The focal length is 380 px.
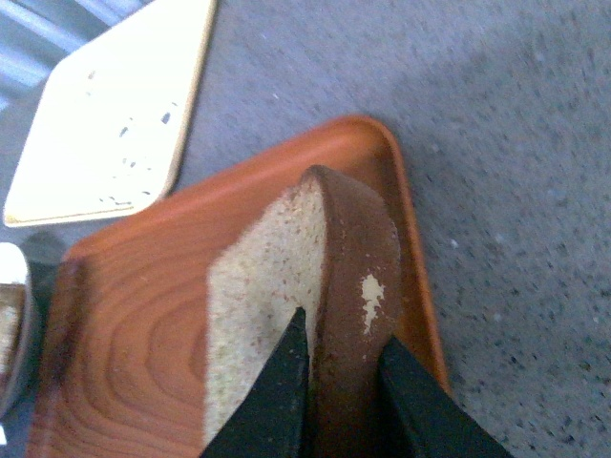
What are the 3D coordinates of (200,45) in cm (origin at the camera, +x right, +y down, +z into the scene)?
(-8.5, -15.2, 30.5)

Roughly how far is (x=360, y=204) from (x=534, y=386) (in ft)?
0.304

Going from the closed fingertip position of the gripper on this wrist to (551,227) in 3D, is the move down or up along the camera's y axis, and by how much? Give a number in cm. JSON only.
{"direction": "up", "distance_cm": 2.5}

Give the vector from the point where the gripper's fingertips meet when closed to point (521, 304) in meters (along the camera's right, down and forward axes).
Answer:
(0.070, 0.003, 0.035)

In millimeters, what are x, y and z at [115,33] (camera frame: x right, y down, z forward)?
(-212, -224, 421)

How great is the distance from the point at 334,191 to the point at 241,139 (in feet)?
0.564

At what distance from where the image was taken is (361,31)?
0.713ft

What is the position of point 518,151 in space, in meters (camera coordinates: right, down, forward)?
(0.085, -0.033, 0.151)

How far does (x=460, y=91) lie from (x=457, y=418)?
152 mm

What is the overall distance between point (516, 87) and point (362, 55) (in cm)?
8.7

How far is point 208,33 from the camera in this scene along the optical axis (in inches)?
12.24

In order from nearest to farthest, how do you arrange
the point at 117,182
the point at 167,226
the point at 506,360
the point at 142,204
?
the point at 506,360 → the point at 167,226 → the point at 142,204 → the point at 117,182

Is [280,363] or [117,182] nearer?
[280,363]

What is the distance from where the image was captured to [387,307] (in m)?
0.083

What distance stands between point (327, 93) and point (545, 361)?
0.550 ft

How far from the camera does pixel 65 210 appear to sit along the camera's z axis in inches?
14.62

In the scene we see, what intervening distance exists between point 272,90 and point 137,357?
0.195 metres

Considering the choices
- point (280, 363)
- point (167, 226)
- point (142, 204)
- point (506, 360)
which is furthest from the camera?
point (142, 204)

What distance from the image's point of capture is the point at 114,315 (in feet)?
0.901

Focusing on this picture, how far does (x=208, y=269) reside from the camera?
0.753ft

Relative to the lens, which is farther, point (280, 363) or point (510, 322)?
point (510, 322)

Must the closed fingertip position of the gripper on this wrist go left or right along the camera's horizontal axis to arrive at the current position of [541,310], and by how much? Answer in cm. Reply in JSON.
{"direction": "right", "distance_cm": 7.5}

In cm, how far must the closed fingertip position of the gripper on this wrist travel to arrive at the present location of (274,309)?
5.1

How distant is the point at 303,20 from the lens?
9.83 inches

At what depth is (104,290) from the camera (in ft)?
0.950

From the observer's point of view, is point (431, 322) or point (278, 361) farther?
point (431, 322)

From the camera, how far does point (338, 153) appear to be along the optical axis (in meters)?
0.198
